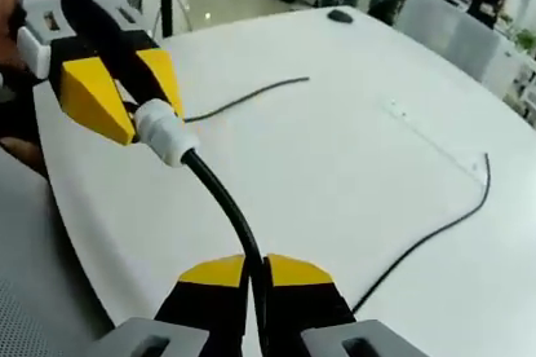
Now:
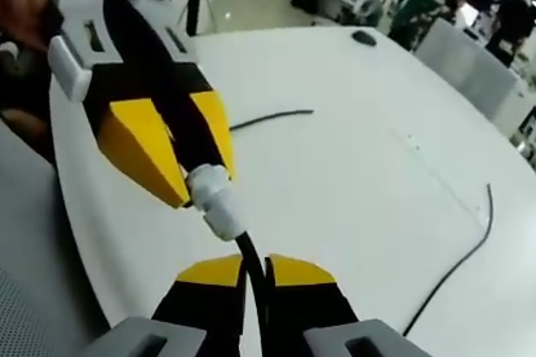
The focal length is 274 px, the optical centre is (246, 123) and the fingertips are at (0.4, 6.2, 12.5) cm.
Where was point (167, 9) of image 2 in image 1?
out of view
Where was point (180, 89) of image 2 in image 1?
[127, 49]
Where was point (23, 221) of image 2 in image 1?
[22, 232]
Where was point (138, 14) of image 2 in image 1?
[91, 1]
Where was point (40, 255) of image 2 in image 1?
[40, 262]
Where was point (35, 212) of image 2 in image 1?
[33, 223]
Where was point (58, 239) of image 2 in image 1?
[57, 246]
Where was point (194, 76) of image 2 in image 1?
[141, 39]
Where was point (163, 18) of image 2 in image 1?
[114, 1]
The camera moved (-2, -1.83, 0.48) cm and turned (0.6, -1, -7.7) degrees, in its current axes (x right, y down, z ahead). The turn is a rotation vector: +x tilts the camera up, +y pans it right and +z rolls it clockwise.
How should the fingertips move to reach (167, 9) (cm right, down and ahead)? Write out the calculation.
Same point in image 1: out of view, so can't triangulate
Depth by eye ≈ 16.1 cm
Right of the camera ≈ -5.1 cm
Down from the camera ≈ -7.4 cm
From the fingertips = (right, down, depth) − fingertips = (-5.1, -7.4, 16.1) − (0.4, 6.2, 12.5) = (-5.5, -13.6, 3.6) cm
Would the fingertips close on that exact spot? no
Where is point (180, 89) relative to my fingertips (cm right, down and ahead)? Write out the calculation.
Same point in image 1: (127, 49)
Lens distortion: too large to triangulate
Depth by eye ≈ 13.2 cm
Right of the camera = (x − centre x) × depth / focal length = (180 − 246) × 13.2 / 274 = -3.2 cm
Down from the camera = (y − centre y) × depth / focal length = (89 − 123) × 13.2 / 274 = -1.6 cm
From the fingertips = (right, down, depth) − fingertips = (-3.2, -1.6, 13.2) − (0.4, 6.2, 12.5) = (-3.6, -7.8, 0.7) cm
Would the fingertips close on that exact spot? no
